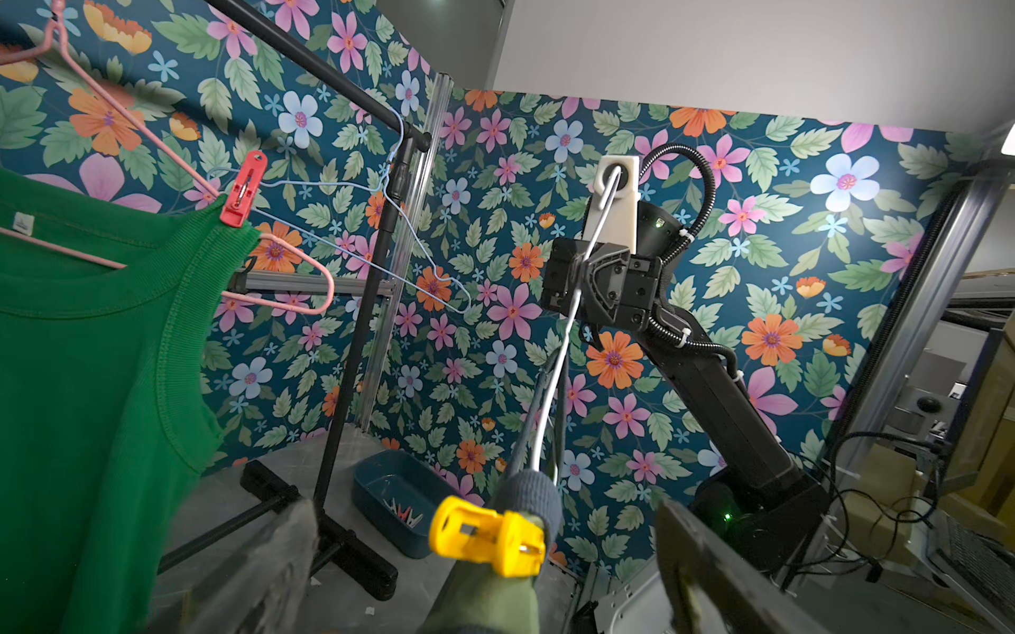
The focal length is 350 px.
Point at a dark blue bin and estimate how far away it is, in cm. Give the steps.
Position in the image: (395, 494)
Endpoints: (377, 529), (428, 467)
Size in the image = √((428 − 377)² + (529 − 467)²) = 80 px
True size ≈ 17.2 cm
Distance from the camera = focal length × true size / size in the image = 350 × 17.2 / 80 = 75.2 cm
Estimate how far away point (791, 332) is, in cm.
64.0
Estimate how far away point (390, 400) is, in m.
1.095
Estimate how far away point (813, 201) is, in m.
0.615
